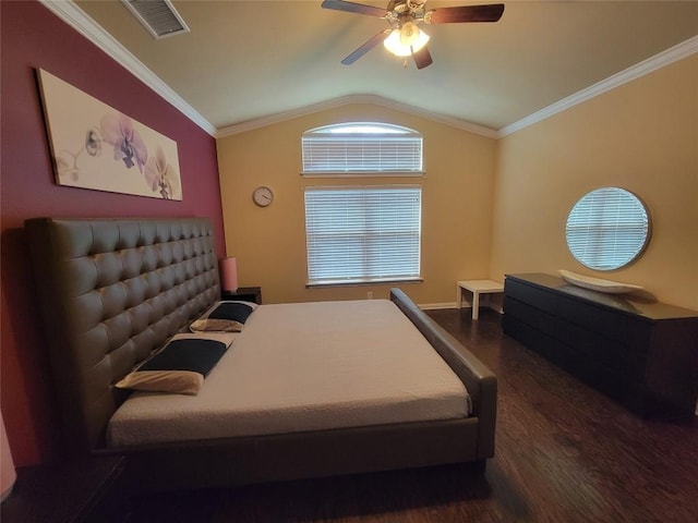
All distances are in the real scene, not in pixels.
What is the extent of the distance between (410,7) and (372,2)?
53cm

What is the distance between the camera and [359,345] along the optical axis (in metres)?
2.05

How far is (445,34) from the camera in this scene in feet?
7.35

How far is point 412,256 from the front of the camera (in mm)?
4336

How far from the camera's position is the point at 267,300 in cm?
414

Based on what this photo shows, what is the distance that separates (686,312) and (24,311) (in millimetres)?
3816

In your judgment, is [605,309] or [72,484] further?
[605,309]

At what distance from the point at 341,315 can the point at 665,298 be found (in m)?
2.55

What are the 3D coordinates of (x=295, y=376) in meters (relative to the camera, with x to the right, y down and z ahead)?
(-0.31, 0.66, 1.68)

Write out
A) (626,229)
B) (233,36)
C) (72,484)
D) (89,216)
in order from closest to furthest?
(72,484) → (89,216) → (233,36) → (626,229)

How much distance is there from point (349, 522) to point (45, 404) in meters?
1.49

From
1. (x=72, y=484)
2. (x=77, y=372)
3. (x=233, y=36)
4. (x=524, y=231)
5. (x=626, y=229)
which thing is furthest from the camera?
(x=524, y=231)

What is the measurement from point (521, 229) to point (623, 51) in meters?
1.95

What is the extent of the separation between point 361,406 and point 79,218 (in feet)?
5.37

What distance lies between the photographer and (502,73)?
2721 millimetres

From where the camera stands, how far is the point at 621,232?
2.55 m

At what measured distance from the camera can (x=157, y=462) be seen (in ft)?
4.50

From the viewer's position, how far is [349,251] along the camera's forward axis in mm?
4207

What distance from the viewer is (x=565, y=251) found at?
314cm

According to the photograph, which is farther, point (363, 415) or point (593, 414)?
point (593, 414)

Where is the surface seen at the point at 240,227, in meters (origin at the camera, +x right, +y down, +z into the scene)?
(-1.45, -0.46, 3.92)

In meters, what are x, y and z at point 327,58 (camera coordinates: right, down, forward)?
(-0.19, -1.81, 2.61)
